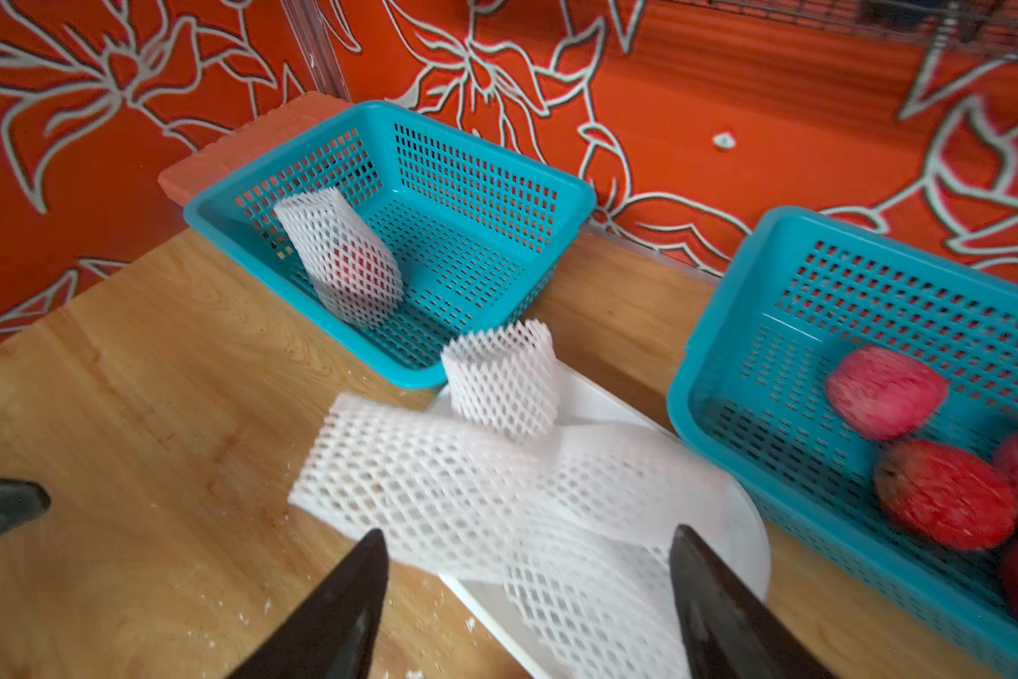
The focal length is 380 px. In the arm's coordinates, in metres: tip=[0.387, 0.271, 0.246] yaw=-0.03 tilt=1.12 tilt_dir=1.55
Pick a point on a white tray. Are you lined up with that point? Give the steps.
White tray: pixel (590, 404)
Where the gripper would land if it went straight down: (537, 607)
Gap right in the image ≈ 0.043 m
Gap up in the image ≈ 0.129 m
Image right, in the arm's axes = (cos(yaw), sin(yaw)) = (cos(-0.03), sin(-0.03)) = (1.000, -0.030)
Image up, in the arm's axes = (-sin(yaw), cos(yaw)) = (0.030, 1.000)
Move = gap right · image right + gap up · image up = 0.043 · (1.000, -0.030) + 0.129 · (0.030, 1.000) = (0.047, 0.128) m
Goal = tip + move = (0.387, 0.271) + (0.047, 0.128) = (0.434, 0.399) m
Distance to move = √(0.047² + 0.128²) = 0.136 m
Lined up (within 0.02 m)? 0.136 ≥ 0.02, so no
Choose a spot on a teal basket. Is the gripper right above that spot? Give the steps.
Teal basket: pixel (477, 215)
Where the gripper would land if it went straight down: (537, 607)
Gap right in the image ≈ -0.077 m
Gap up in the image ≈ 0.396 m
Image right, in the arm's axes = (cos(yaw), sin(yaw)) = (cos(-0.03), sin(-0.03)) = (1.000, -0.030)
Image up, in the arm's axes = (-sin(yaw), cos(yaw)) = (0.030, 1.000)
Move = gap right · image right + gap up · image up = -0.077 · (1.000, -0.030) + 0.396 · (0.030, 1.000) = (-0.065, 0.398) m
Goal = tip + move = (0.387, 0.271) + (-0.065, 0.398) = (0.322, 0.669) m
Distance to move = √((-0.065)² + 0.398²) = 0.403 m
Lined up (within 0.02 m)? 0.403 ≥ 0.02, so no
